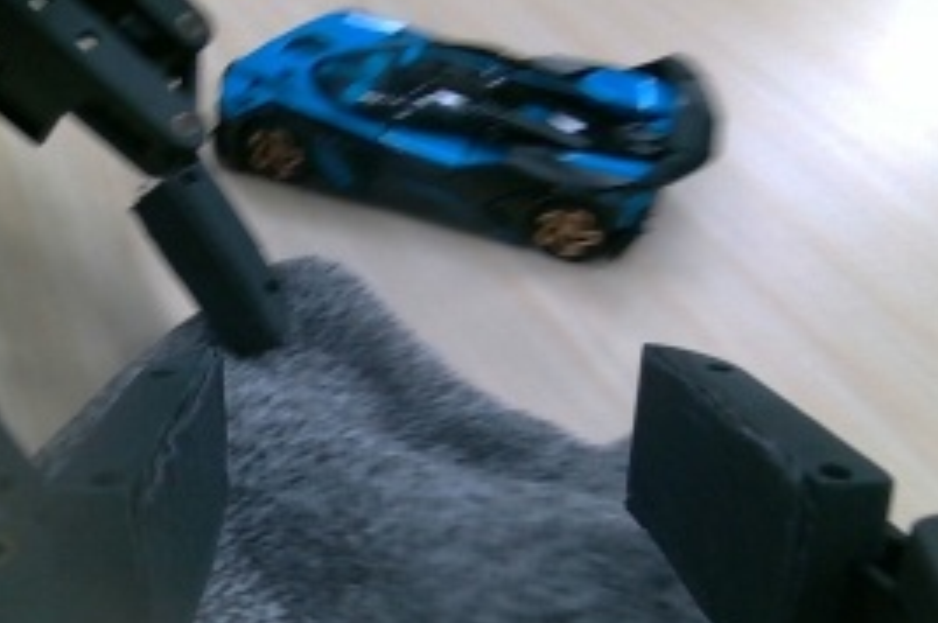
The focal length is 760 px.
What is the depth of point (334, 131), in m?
0.219
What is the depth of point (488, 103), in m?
0.218
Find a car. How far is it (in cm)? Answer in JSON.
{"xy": [463, 103], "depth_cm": 21.9}
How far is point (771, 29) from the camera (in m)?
0.309
